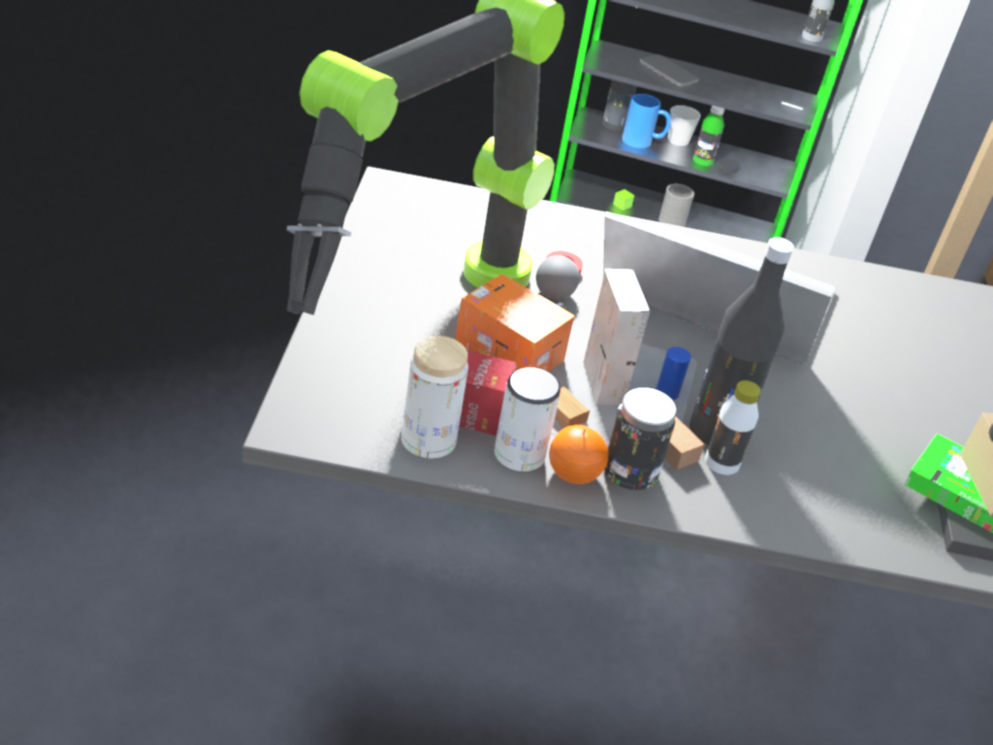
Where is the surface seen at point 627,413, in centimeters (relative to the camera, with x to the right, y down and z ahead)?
(15.8, 5.0, 142.7)

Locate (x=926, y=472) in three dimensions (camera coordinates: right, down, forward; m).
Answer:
(0.551, 0.129, 1.519)

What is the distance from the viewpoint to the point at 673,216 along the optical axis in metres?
2.999

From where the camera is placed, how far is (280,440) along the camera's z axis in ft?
4.830

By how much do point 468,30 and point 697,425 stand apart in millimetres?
588

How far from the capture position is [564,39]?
430.0 cm

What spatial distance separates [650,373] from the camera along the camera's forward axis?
1676 millimetres

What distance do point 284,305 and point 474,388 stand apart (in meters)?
1.483

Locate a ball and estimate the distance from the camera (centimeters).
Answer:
[557, 277], 173.5 centimeters

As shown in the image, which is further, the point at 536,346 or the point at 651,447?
the point at 536,346

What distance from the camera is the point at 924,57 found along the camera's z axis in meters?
2.421

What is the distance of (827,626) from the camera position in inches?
91.92

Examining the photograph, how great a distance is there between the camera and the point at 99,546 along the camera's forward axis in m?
2.237

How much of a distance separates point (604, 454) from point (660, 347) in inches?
12.62

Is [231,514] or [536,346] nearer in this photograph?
[536,346]

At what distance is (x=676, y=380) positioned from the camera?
1614mm

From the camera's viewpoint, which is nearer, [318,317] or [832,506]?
[832,506]

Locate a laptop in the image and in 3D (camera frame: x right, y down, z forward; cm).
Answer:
(709, 280), at (29.8, -12.8, 165.7)

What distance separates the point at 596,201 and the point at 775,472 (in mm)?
1628
